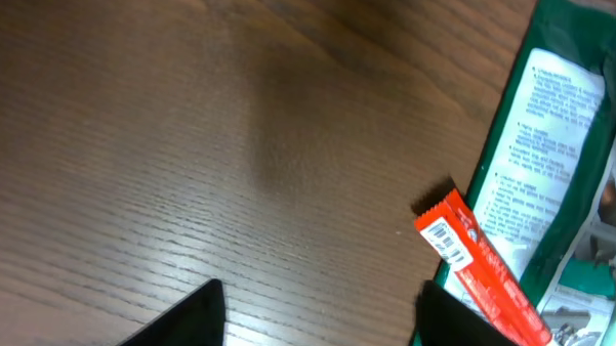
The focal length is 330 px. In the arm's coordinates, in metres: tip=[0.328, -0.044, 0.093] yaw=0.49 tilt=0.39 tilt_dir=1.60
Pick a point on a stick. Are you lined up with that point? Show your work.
Stick: pixel (480, 267)
Going straight down, the gripper lands at: (285, 219)
Gap right in the image ≈ 0.114 m
Gap up in the image ≈ -0.028 m
Image right, in the arm's axes = (cos(yaw), sin(yaw)) = (cos(0.49), sin(0.49)) = (0.882, 0.471)
Image up, in the arm's axes = (-sin(yaw), cos(yaw)) = (-0.471, 0.882)
Move = gap right * image right + gap up * image up = 0.114 * (0.882, 0.471) + (-0.028) * (-0.471, 0.882) = (0.114, 0.029) m
New position = tip + move = (0.328, -0.044) + (0.114, 0.029) = (0.442, -0.015) m
Distance to move = sqrt(0.114^2 + 0.029^2) = 0.118 m
Lined up (within 0.02 m)? 0.118 >= 0.02, so no
